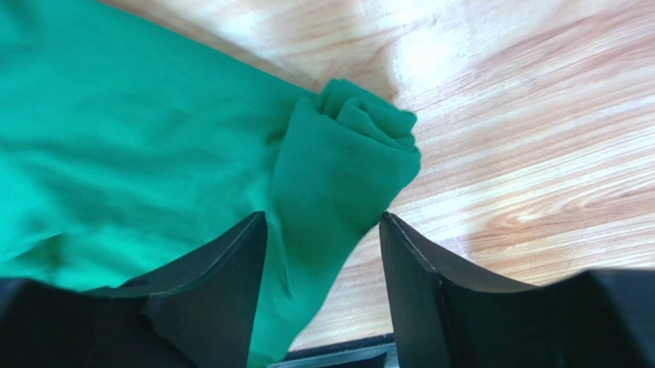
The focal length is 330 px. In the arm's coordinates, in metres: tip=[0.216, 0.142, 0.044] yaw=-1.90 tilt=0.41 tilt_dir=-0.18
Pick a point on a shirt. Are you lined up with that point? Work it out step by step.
Shirt: at (154, 146)
Going straight down, the gripper lands at: (321, 220)
Offset right in the picture ≈ -0.080 m
Offset up in the picture ≈ 0.029 m
Picture right, in the arm's axes = (cos(yaw), sin(yaw)) = (cos(-1.90), sin(-1.90)) = (-0.323, -0.946)
Picture up, in the arm's axes = (-sin(yaw), cos(yaw)) = (0.946, -0.323)
Move = offset right × picture right + offset up × picture up = -0.080 × (-0.323, -0.946) + 0.029 × (0.946, -0.323) = (0.053, 0.066) m
New position = tip + move = (0.216, 0.142) + (0.053, 0.066) = (0.269, 0.208) m
Distance to move = √(0.053² + 0.066²) = 0.085 m
Lined up (within 0.02 m)? 0.085 ≥ 0.02, so no
